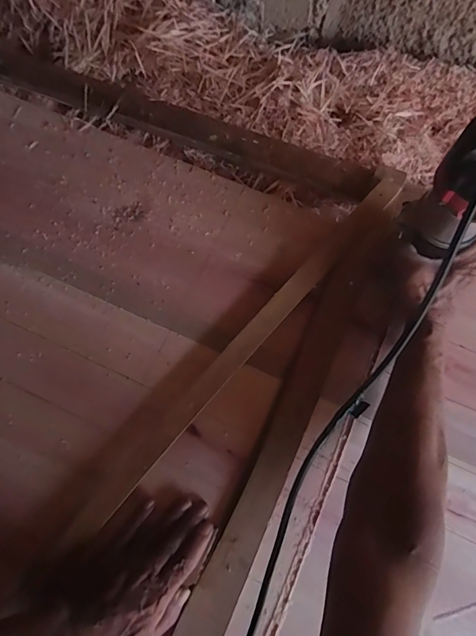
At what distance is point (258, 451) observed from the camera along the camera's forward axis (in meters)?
0.483

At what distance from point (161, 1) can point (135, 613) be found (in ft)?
2.486

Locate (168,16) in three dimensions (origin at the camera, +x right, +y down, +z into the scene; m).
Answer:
(-0.098, -0.423, 0.598)

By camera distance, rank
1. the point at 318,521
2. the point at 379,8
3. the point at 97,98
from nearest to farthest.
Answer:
the point at 318,521 < the point at 379,8 < the point at 97,98

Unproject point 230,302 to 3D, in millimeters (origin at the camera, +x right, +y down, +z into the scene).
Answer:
(-10, -19, 539)

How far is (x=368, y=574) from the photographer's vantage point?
33.0 centimetres

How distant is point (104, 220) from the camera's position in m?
0.573

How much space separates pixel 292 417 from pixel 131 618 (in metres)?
0.252

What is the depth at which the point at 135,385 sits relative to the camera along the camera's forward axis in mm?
513

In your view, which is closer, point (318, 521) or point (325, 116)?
point (318, 521)

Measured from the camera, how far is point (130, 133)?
63.9 centimetres

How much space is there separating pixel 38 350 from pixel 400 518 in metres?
0.438

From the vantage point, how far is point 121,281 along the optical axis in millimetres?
548

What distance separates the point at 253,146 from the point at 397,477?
457mm

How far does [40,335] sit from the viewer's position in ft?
1.741

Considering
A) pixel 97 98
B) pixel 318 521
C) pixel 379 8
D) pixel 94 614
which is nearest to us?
pixel 94 614

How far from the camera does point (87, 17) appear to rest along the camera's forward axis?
0.641m

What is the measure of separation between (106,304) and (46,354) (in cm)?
9.4

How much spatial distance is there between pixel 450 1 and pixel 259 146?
294 millimetres

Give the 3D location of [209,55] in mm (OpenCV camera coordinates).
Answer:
(-41, -379, 615)

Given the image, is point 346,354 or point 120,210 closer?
point 346,354

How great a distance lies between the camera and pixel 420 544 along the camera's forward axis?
1.138 feet

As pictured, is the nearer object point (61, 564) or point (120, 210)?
point (61, 564)
